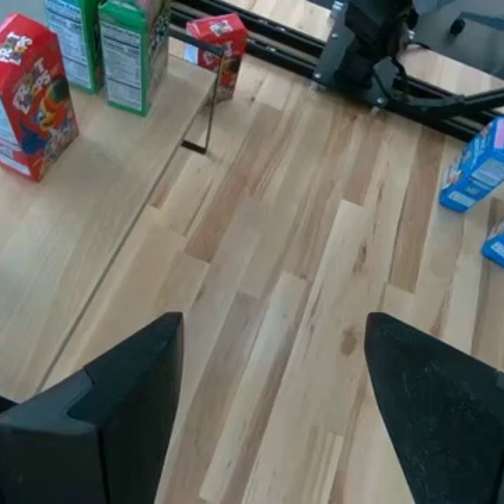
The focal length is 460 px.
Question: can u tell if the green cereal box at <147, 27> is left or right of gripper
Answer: left

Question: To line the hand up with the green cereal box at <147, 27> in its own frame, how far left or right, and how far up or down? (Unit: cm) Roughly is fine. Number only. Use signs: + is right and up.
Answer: [-9, 11]

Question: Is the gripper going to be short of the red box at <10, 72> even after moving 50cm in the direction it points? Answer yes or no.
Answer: no

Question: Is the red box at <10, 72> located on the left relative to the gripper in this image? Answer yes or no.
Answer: yes

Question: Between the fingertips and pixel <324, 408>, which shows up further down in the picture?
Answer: pixel <324, 408>

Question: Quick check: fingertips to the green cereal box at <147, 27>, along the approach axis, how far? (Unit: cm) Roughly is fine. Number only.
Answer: 34

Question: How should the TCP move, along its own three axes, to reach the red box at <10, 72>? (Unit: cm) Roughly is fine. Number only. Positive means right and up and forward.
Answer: [-18, 7, 25]

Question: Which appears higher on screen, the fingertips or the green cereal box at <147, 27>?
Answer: the green cereal box at <147, 27>

